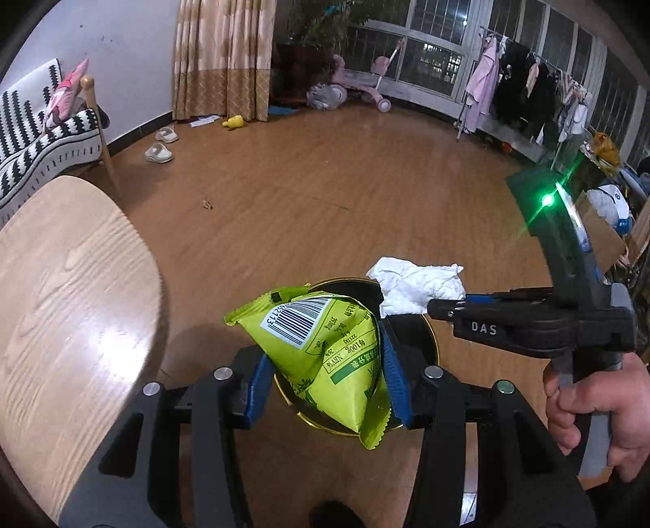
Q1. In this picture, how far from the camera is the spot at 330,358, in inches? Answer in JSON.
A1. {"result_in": 3.8}

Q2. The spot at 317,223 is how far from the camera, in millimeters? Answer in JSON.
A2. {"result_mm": 866}

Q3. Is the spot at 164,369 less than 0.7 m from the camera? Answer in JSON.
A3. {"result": true}

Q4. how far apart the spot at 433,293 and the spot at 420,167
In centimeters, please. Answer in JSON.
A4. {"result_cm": 135.3}

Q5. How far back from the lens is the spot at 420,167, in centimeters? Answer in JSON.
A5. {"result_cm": 133.2}

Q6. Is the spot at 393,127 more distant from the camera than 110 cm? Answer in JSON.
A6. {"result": true}

